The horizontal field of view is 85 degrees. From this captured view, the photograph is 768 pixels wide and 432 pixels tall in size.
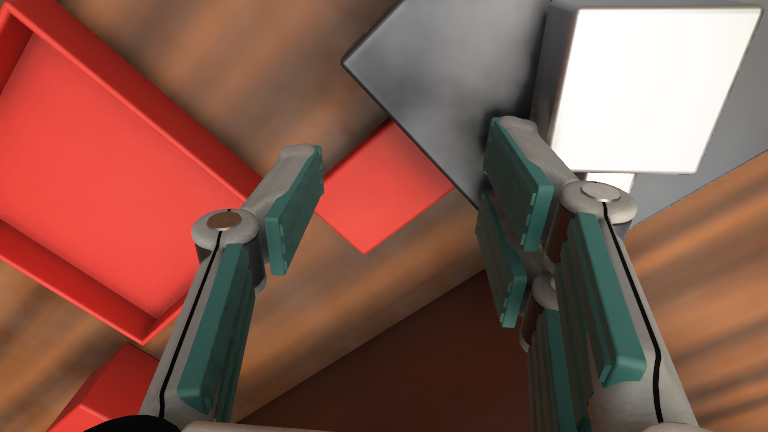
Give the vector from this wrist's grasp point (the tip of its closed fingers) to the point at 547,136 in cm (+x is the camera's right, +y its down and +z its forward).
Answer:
(4.0, -1.7, -1.3)

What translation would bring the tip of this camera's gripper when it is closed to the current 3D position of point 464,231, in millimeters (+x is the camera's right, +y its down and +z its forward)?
(33, 13, 72)

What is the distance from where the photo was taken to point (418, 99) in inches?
5.51

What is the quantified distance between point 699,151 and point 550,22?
5.4 cm

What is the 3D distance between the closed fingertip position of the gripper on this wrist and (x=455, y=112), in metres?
0.037

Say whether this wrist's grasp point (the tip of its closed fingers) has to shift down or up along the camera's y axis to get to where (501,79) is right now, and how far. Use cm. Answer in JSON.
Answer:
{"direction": "up", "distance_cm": 3.8}

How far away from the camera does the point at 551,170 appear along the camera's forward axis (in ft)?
0.321

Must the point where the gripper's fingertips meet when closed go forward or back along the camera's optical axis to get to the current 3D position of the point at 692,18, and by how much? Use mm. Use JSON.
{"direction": "back", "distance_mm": 32}

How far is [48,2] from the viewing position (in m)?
0.155

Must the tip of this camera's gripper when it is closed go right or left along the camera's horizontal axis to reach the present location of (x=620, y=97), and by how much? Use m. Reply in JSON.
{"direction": "right", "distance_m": 0.056}

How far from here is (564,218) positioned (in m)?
0.088

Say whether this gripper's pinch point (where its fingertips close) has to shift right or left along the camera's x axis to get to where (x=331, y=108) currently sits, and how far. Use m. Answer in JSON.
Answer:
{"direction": "left", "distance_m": 0.027}

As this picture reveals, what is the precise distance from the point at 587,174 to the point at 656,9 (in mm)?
45

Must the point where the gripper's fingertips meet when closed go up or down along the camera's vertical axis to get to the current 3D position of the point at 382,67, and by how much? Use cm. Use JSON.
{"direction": "up", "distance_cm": 4.2}

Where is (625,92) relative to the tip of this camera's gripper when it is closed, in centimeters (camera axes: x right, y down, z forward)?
(5.7, -2.6, -2.2)

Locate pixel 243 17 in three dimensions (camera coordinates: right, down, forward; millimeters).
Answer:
(-53, -75, 158)

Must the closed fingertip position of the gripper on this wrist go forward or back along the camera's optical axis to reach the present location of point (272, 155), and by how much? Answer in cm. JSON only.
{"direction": "forward", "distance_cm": 5.7}

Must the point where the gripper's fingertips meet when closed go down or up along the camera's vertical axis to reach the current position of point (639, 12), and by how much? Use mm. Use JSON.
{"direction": "up", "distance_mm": 43}

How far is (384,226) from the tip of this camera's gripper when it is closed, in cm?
6.0

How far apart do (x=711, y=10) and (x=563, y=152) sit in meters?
0.045
